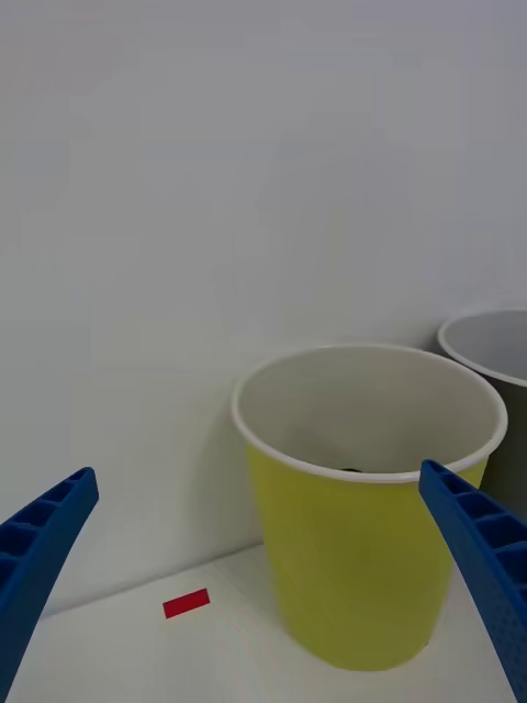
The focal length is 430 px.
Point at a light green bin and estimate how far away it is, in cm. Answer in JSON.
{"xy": [350, 572], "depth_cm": 30.5}
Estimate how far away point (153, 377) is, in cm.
37.4
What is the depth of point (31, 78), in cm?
27.6
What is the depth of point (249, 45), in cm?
31.5
